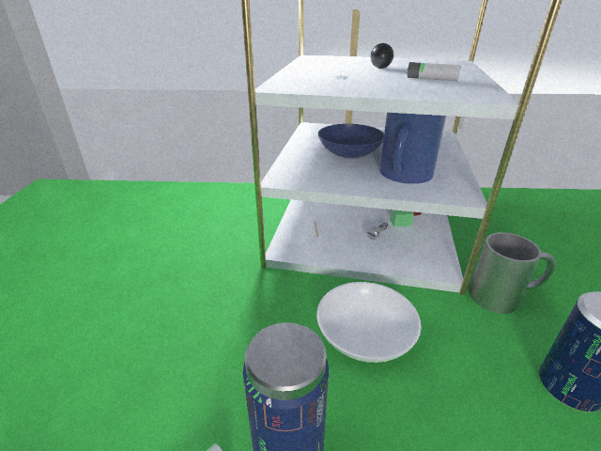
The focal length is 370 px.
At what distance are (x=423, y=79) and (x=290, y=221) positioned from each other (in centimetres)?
33.2

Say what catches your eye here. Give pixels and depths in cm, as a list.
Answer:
- battery (433, 71): 51.3 cm
- bowl (350, 137): 67.2 cm
- ball (381, 55): 57.2 cm
- mug (506, 274): 49.0 cm

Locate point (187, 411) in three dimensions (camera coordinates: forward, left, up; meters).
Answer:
(0.403, 0.124, -0.204)

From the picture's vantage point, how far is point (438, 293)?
55.9cm

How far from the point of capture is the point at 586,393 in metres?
0.39

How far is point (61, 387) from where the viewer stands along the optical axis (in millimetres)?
427

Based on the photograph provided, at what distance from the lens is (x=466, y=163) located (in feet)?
1.99

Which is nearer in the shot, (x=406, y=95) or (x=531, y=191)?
(x=406, y=95)

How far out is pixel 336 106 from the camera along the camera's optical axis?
0.45m

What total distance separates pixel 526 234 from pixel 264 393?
632 millimetres

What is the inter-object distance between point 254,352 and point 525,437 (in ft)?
1.01

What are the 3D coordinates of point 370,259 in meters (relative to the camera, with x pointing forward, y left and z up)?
(0.604, -0.115, -0.056)

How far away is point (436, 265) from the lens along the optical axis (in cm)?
59.2

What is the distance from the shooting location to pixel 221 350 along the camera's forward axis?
47.0 cm

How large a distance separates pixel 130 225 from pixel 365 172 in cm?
46.4

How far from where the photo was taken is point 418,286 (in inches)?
22.45

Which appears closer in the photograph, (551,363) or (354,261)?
(551,363)

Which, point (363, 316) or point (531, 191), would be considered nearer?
point (363, 316)
